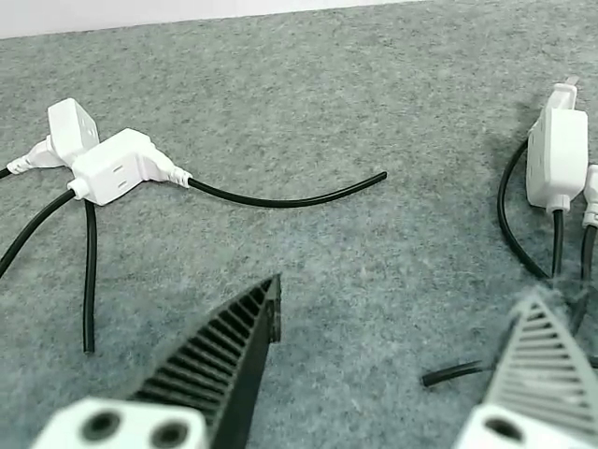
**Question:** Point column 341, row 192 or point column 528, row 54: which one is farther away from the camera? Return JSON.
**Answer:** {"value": "point column 528, row 54"}

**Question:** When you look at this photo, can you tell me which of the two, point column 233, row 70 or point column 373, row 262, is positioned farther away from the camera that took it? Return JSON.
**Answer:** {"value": "point column 233, row 70"}

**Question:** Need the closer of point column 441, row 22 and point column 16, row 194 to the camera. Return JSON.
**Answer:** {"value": "point column 16, row 194"}

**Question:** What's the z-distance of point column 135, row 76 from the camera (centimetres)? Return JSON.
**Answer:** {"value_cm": 35.4}

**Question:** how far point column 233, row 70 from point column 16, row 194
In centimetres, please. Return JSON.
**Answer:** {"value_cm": 18.1}

